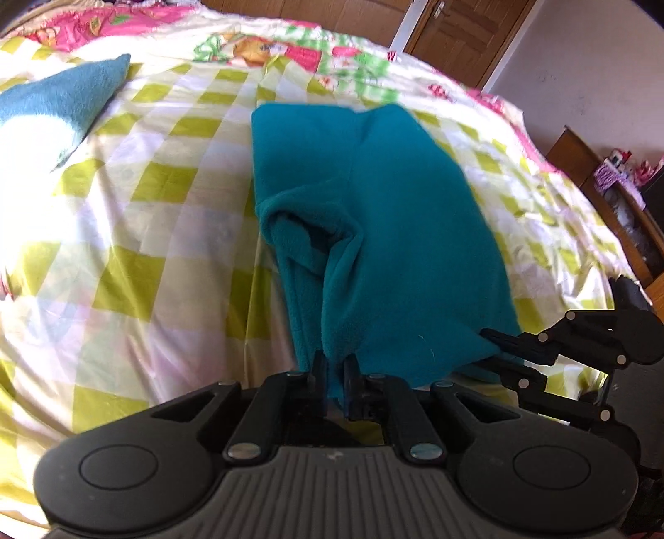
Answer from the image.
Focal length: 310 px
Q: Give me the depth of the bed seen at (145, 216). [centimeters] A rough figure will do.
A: That's 22 cm.
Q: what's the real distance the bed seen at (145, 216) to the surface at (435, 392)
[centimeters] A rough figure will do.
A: Approximately 25 cm.
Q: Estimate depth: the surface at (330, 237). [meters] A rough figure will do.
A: Depth: 0.22 m.
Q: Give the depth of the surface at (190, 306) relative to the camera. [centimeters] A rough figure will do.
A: Its depth is about 20 cm.
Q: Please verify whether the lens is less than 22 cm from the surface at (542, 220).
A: nope
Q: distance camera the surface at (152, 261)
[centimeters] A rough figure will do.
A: I'd say 21 cm.
